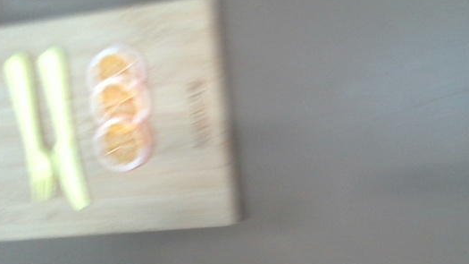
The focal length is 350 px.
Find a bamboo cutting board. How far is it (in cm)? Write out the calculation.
Location: (183, 189)
Edges: (92, 13), (107, 233)
Apparent size = sqrt((107 - 92)^2 + (233 - 13)^2) = 221 px
True size: about 23.6 cm
Distance from the camera = focal length * true size / apparent size = 350 * 23.6 / 221 = 37.4 cm
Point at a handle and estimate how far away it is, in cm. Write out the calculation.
Location: (18, 70)
Edges: (15, 54), (31, 151)
Apparent size = sqrt((31 - 15)^2 + (151 - 54)^2) = 98 px
True size: about 10.5 cm
Distance from the camera = focal length * true size / apparent size = 350 * 10.5 / 98 = 37.5 cm
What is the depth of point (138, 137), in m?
0.366
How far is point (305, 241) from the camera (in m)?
0.374
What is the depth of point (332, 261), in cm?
37.3
